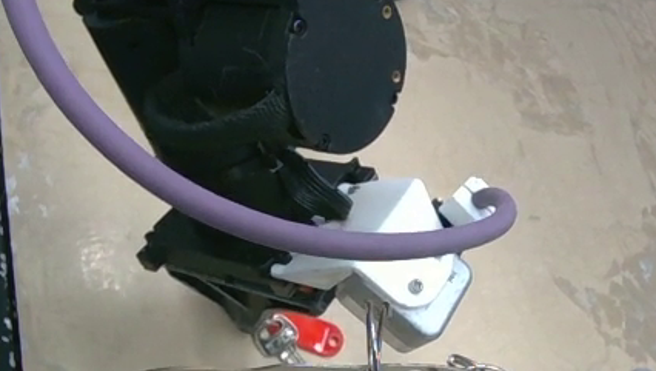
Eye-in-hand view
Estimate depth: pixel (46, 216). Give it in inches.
16.1 inches.

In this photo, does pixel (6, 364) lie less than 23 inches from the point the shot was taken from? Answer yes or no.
Yes

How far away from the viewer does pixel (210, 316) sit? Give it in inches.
Looks like 15.8 inches.

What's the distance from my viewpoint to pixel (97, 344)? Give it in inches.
Its depth is about 14.7 inches.

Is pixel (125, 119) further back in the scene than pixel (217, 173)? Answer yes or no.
Yes

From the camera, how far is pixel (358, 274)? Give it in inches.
I'd estimate 10.0 inches.

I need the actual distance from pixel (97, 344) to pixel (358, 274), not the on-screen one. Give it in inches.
Looks like 7.5 inches.

